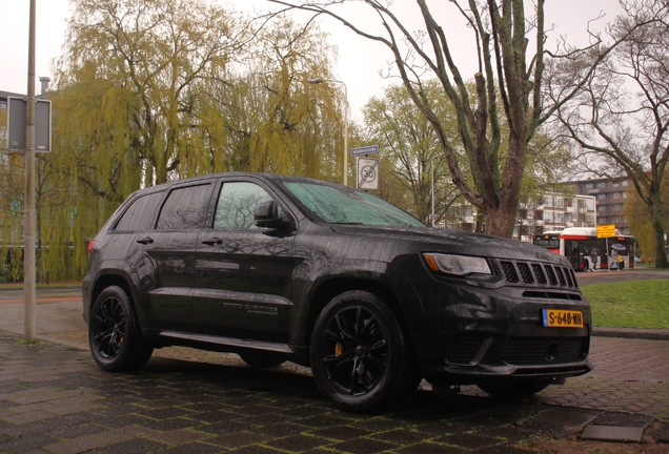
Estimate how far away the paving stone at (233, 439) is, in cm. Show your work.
Edge pixels: (211, 444), (264, 435)
True size ~ 29.5 cm
Size in the image = sqrt((264 - 211)**2 + (444 - 435)**2) = 54 px
Focal length ~ 670 px
Depth = focal length * true size / size in the image = 670 * 29.5 / 54 = 366.0 cm
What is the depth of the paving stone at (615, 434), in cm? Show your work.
Edge pixels: (582, 432), (642, 435)
True size ~ 34.7 cm
Size in the image = sqrt((642 - 582)**2 + (435 - 432)**2) = 60 px
Depth = focal length * true size / size in the image = 670 * 34.7 / 60 = 387.5 cm
